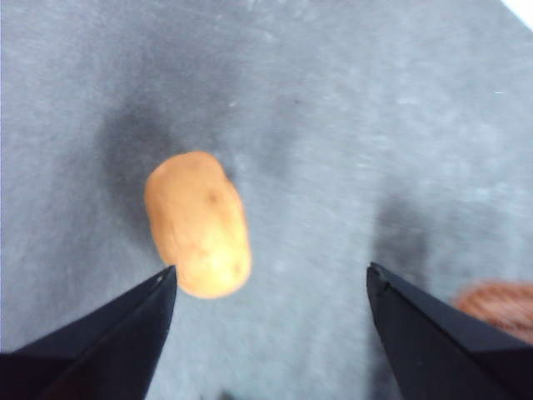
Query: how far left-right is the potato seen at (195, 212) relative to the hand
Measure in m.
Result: Left by 0.046 metres.
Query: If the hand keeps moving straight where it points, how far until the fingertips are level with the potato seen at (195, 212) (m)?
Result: 0.093 metres.
